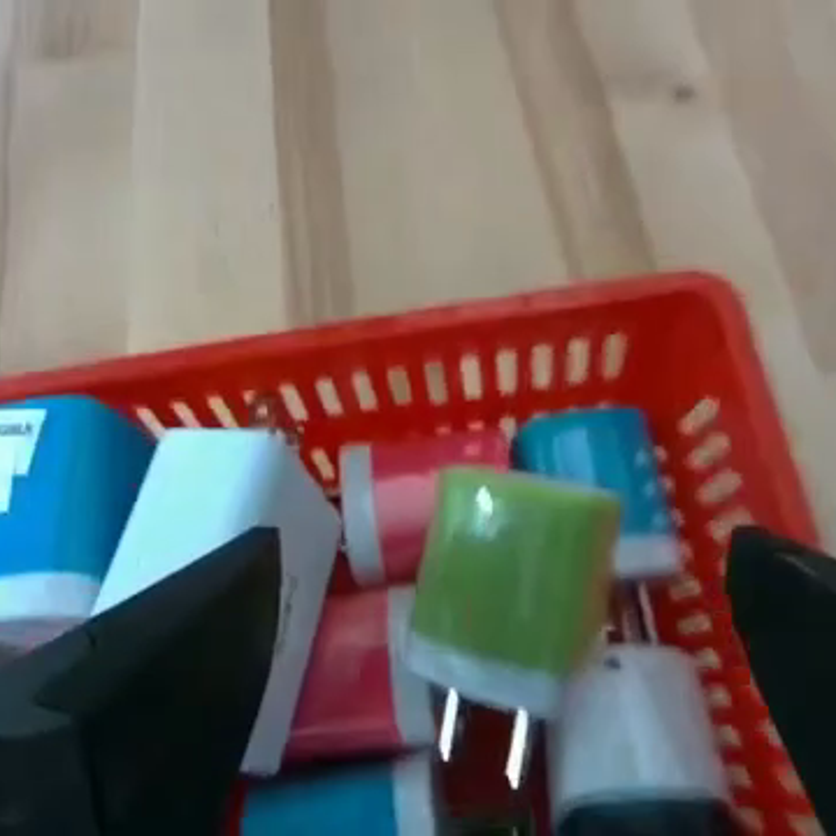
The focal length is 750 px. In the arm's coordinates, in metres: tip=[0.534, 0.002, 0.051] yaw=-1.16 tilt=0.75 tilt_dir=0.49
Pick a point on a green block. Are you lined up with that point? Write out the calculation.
Green block: pixel (502, 579)
Spot straight below the gripper: (510, 556)
Error right in the picture ≈ -0.001 m
Error up in the picture ≈ -0.003 m
Picture right, in the arm's axes = (cos(yaw), sin(yaw)) = (cos(-1.16), sin(-1.16)) = (0.399, -0.917)
Picture up, in the arm's axes = (-sin(yaw), cos(yaw)) = (0.917, 0.399)
Move = error right × picture right + error up × picture up = -0.001 × (0.399, -0.917) + (-0.003) × (0.917, 0.399) = (-0.003, 0.000) m
New position = tip + move = (0.534, 0.002) + (-0.003, 0.000) = (0.531, 0.002) m
Distance to move = √((-0.003)² + 0.000²) = 0.003 m
Lined up (within 0.02 m)? 0.003 < 0.02, so yes
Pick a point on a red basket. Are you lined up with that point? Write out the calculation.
Red basket: pixel (711, 370)
Spot straight below the gripper: (510, 556)
Error right in the picture ≈ 0.036 m
Error up in the picture ≈ 0.036 m
Picture right, in the arm's axes = (cos(yaw), sin(yaw)) = (cos(-1.16), sin(-1.16)) = (0.399, -0.917)
Picture up, in the arm's axes = (-sin(yaw), cos(yaw)) = (0.917, 0.399)
Move = error right × picture right + error up × picture up = 0.036 × (0.399, -0.917) + 0.036 × (0.917, 0.399) = (0.047, -0.019) m
New position = tip + move = (0.534, 0.002) + (0.047, -0.019) = (0.581, -0.017) m
Distance to move = √(0.047² + (-0.019)²) = 0.051 m
Lined up (within 0.02 m)? 0.051 ≥ 0.02, so no
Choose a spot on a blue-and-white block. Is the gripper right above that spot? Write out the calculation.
Blue-and-white block: pixel (5, 523)
Spot straight below the gripper: (510, 556)
Error right in the picture ≈ -0.076 m
Error up in the picture ≈ 0.006 m
Picture right, in the arm's axes = (cos(yaw), sin(yaw)) = (cos(-1.16), sin(-1.16)) = (0.399, -0.917)
Picture up, in the arm's axes = (-sin(yaw), cos(yaw)) = (0.917, 0.399)
Move = error right × picture right + error up × picture up = -0.076 × (0.399, -0.917) + 0.006 × (0.917, 0.399) = (-0.025, 0.072) m
New position = tip + move = (0.534, 0.002) + (-0.025, 0.072) = (0.509, 0.074) m
Distance to move = √((-0.025)² + 0.072²) = 0.076 m
Lined up (within 0.02 m)? 0.076 ≥ 0.02, so no
